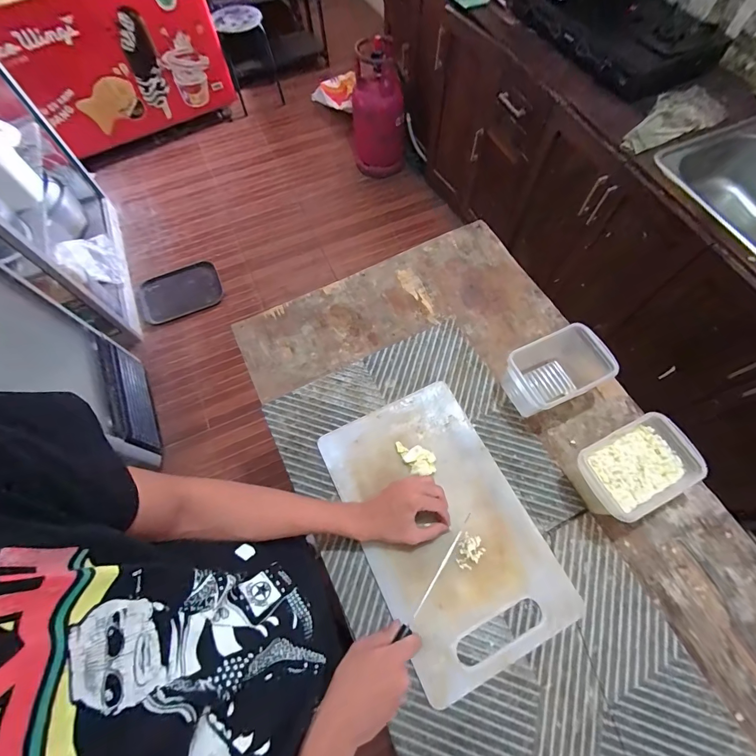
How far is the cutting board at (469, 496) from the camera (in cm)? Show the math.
Edges: (388, 405), (512, 665)
True size ≈ 44.3 cm
Size in the image = √((512 − 388)² + (665 − 405)²) = 288 px
Focal length ≈ 360 px
Distance = focal length × true size / size in the image = 360 × 44.3 / 288 = 55.4 cm
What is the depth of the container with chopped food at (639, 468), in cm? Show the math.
Edges: (591, 508), (695, 447)
True size ≈ 18.1 cm
Size in the image = √((695 − 591)² + (508 − 447)²) = 121 px
Distance = focal length × true size / size in the image = 360 × 18.1 / 121 = 53.9 cm
